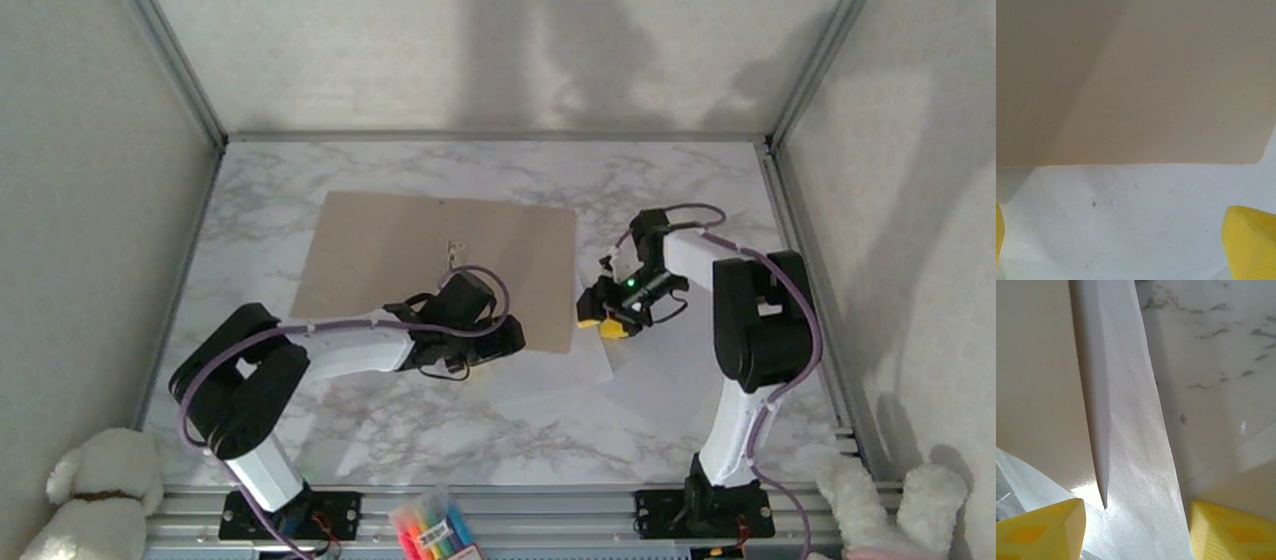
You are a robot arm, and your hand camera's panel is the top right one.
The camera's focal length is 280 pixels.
What direction, left or right, puts the gripper in line with the white file @ <1147, 81>?
right
How far are the pincers' tips from the folder @ <1098, 60>?
about 6 centimeters
Depth estimate for the white file @ <1147, 81>, please.
about 11 centimeters
